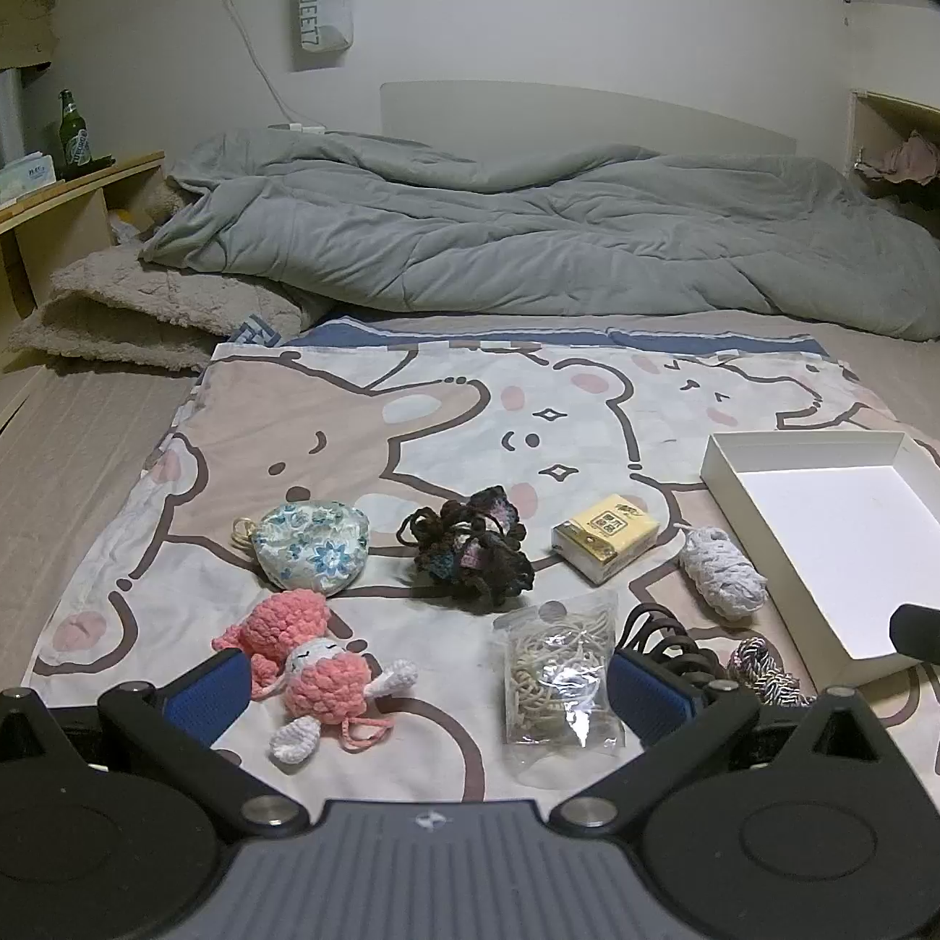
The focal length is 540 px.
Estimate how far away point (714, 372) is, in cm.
64.7
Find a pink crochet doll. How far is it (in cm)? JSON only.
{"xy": [331, 687], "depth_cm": 30.6}
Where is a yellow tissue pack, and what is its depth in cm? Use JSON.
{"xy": [601, 540], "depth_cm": 39.9}
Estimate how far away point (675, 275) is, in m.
0.81
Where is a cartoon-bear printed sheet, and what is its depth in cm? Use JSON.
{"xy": [392, 432], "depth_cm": 56.8}
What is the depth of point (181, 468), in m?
0.50
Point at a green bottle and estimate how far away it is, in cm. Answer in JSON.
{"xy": [74, 138], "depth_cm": 83.0}
